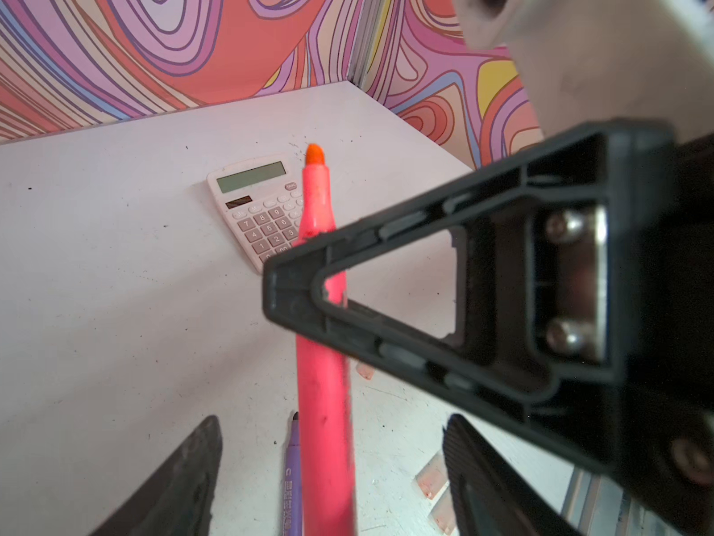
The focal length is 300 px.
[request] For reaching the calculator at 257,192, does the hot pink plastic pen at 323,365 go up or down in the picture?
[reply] up
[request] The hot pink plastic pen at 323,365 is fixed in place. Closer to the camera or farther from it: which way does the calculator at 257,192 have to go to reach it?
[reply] closer
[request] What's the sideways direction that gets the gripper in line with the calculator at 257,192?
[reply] left
